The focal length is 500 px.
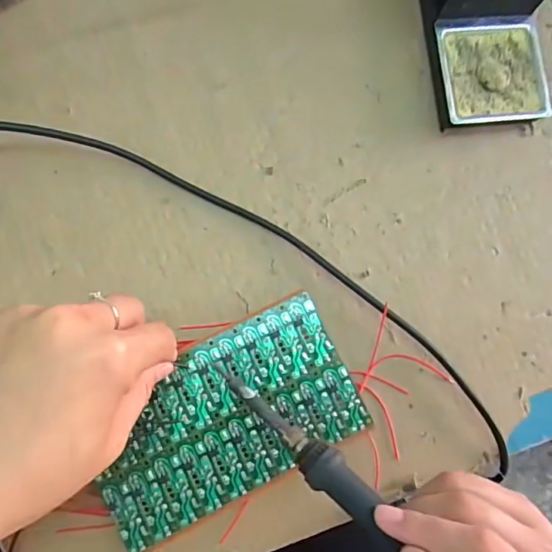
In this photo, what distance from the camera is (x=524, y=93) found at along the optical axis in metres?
0.339

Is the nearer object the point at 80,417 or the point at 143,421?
the point at 80,417

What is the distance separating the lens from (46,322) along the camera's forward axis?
0.195 meters

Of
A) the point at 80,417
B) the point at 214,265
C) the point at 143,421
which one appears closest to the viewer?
the point at 80,417

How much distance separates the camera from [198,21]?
1.124 feet

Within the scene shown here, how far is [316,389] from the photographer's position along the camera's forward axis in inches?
11.74

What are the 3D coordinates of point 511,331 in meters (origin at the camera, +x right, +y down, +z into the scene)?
(0.153, 0.037, 0.326)

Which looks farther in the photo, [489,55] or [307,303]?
[489,55]

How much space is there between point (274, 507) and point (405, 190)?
21.8cm

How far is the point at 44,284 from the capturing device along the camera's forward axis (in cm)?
30.4

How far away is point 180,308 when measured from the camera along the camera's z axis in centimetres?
31.0

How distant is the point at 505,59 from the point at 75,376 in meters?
0.330

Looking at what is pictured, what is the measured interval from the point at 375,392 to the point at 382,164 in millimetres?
150

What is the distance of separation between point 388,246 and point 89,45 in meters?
0.235

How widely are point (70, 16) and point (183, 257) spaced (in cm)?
17.5

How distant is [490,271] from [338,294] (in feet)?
0.339

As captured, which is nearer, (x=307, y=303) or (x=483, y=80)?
(x=307, y=303)

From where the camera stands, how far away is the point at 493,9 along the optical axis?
1.108 ft

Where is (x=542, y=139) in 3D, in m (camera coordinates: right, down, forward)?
(0.185, -0.094, 0.354)

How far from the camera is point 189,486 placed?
0.282 meters

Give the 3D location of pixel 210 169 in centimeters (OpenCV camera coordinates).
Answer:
(-4.3, -6.8, 32.6)

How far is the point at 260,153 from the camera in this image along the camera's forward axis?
0.331m

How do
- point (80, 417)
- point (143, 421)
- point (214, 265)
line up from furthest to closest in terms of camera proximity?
point (214, 265), point (143, 421), point (80, 417)
